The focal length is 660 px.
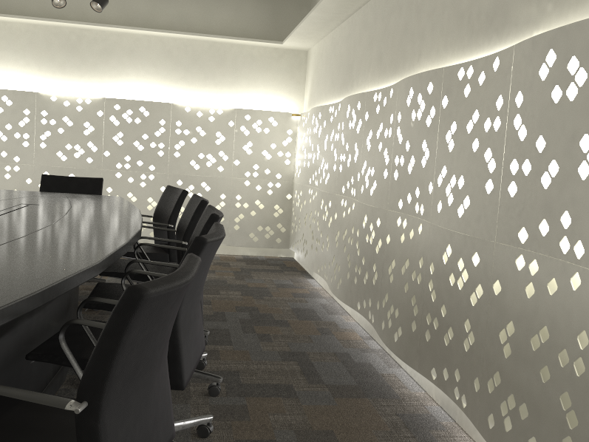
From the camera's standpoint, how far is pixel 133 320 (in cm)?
113

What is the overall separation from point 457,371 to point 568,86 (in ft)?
4.14

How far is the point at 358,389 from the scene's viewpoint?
2877mm

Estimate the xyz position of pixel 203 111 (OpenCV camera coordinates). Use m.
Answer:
(-0.85, -1.02, 6.10)

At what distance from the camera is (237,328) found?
374 centimetres

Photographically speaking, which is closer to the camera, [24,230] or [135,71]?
[24,230]

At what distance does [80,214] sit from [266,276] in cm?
250

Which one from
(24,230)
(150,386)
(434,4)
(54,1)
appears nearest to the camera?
(150,386)

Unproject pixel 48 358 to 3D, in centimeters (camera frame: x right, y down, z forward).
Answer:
(-70, 39, 186)

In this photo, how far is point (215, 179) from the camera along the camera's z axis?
6.15m

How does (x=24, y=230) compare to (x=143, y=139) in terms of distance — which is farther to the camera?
(x=143, y=139)

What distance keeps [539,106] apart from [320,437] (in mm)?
1351

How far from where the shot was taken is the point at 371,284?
361cm

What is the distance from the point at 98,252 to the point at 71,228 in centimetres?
59

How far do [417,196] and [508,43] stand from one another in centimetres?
98

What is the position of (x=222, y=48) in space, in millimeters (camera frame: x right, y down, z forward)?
(-679, -1634, 6186)

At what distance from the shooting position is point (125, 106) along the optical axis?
5947 mm

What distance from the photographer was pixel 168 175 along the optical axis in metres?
6.09

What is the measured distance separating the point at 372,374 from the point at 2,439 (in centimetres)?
204

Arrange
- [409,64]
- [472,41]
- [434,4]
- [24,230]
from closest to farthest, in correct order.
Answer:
[24,230] < [472,41] < [434,4] < [409,64]

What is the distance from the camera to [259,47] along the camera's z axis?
624 cm

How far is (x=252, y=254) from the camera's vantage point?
645 centimetres

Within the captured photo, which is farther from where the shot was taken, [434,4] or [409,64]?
[409,64]
